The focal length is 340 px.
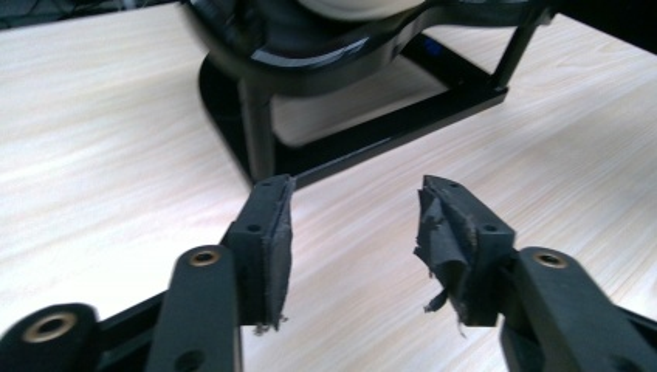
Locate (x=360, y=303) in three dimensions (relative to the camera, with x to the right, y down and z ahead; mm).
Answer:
(19, 67, 192)

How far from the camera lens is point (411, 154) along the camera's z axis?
10.80 inches

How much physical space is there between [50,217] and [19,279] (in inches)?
1.66

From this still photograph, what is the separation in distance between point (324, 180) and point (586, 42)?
428 mm

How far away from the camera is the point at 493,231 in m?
0.074

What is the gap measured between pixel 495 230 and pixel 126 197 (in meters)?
0.232

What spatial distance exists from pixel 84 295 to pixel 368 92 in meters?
0.270

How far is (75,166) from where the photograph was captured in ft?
0.794

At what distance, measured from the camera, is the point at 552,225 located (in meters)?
0.236

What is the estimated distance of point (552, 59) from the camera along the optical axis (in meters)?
0.399

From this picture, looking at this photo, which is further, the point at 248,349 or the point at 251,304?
the point at 248,349

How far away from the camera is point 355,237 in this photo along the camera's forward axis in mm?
219

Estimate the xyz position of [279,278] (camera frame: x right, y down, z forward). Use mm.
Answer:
(-12, 23, 82)

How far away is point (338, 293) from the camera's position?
194 mm

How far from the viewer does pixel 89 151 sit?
0.253 metres

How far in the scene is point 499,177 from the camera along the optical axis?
263 millimetres

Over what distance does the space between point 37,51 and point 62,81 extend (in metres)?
0.067

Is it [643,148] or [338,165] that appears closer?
[338,165]

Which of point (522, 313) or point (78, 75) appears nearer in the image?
point (522, 313)

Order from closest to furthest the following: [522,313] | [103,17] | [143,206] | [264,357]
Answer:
[522,313] < [264,357] < [143,206] < [103,17]

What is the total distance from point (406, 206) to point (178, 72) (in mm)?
256

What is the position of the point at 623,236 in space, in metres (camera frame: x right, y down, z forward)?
(0.209, 0.036, 0.234)

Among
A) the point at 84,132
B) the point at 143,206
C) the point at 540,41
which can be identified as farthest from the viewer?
the point at 540,41
